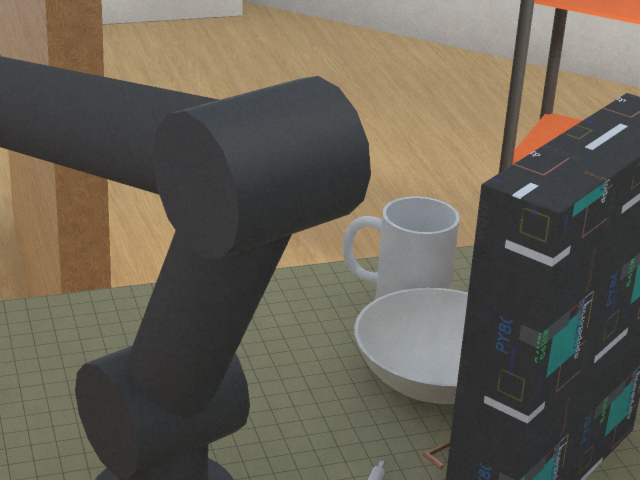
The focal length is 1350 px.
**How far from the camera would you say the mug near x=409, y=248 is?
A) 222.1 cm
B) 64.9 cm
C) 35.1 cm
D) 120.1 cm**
D

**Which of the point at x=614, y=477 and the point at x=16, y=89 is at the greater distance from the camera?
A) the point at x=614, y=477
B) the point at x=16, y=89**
A

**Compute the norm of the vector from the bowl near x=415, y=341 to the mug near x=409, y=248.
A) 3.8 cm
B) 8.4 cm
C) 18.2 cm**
B

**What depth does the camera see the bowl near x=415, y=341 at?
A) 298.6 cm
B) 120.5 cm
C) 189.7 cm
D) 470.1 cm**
B

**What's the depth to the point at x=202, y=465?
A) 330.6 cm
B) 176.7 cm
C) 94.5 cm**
C

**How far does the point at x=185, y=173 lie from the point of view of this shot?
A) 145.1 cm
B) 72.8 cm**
B

